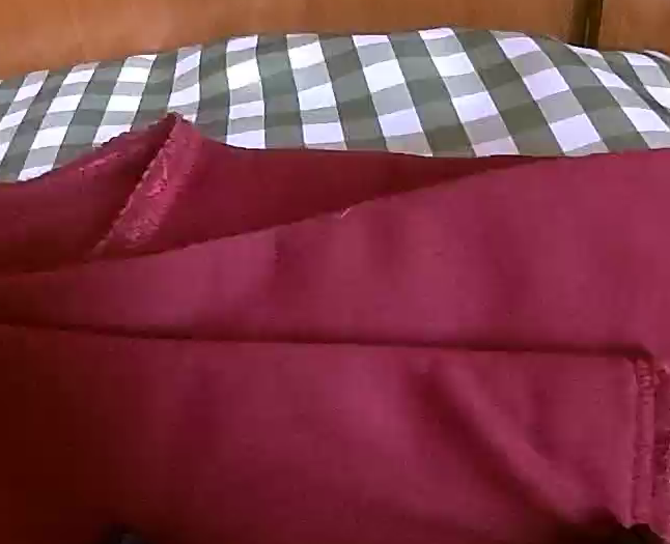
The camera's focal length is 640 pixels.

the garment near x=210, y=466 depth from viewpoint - 4 inches
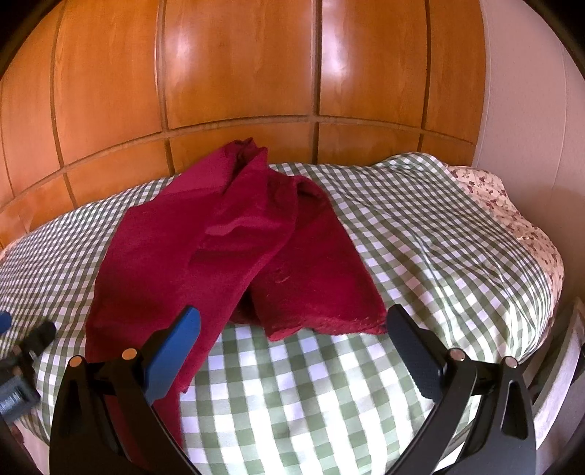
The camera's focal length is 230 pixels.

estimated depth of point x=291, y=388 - 7 inches
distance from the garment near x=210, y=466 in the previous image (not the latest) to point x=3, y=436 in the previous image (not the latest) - 2 inches
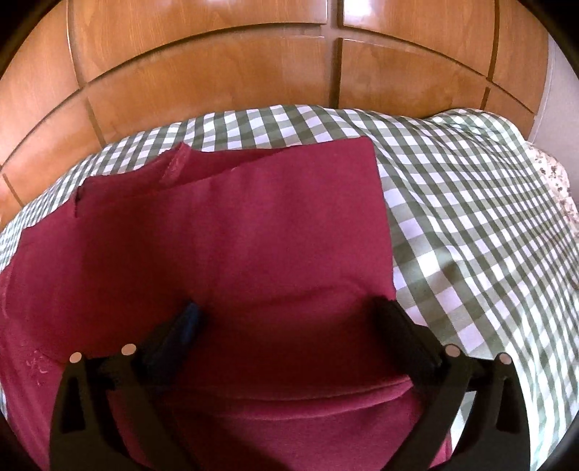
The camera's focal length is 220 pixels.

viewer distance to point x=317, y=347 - 4 inches
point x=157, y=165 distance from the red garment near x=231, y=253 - 6 inches
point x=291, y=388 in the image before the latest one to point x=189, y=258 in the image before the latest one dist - 6 inches
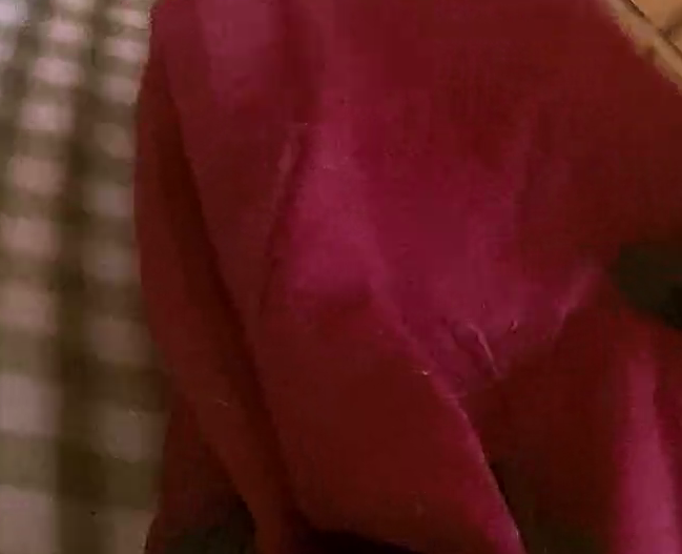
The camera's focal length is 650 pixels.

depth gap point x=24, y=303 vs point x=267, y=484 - 3 inches
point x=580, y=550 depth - 3 inches
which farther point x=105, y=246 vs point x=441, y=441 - point x=105, y=246
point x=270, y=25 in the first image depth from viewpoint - 13 inches
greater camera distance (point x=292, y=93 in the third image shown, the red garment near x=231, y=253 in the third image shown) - point x=292, y=93 in the third image shown
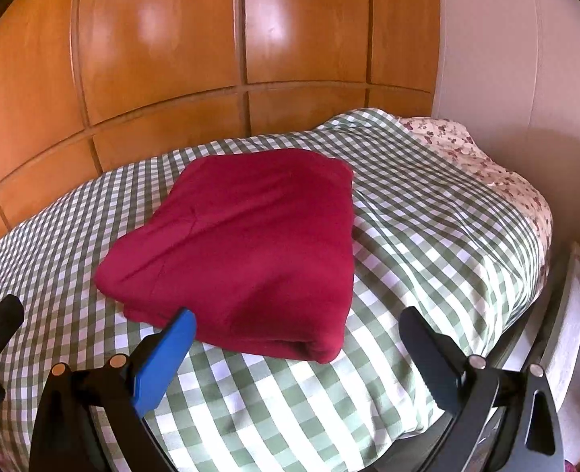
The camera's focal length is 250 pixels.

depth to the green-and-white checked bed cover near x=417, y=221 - 13 inches
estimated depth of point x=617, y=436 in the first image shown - 4 inches
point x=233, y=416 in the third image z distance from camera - 3 inches
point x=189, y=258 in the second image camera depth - 9 inches
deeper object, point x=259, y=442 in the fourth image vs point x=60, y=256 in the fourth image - point x=60, y=256 in the fourth image
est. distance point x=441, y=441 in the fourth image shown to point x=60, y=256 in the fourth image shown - 5 inches
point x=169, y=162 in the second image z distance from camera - 21 inches
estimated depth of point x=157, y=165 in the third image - 7 inches
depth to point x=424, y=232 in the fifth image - 12 inches
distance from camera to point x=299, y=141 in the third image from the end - 8 inches
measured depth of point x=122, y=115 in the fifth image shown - 17 inches
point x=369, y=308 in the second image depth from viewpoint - 8 inches
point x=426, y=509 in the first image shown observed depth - 4 inches
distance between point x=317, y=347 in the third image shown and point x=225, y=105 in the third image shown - 13 inches
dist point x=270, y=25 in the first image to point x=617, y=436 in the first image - 12 inches
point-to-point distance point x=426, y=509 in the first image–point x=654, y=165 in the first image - 4 inches
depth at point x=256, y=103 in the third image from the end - 12 inches
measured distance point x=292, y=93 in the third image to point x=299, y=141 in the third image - 6 inches
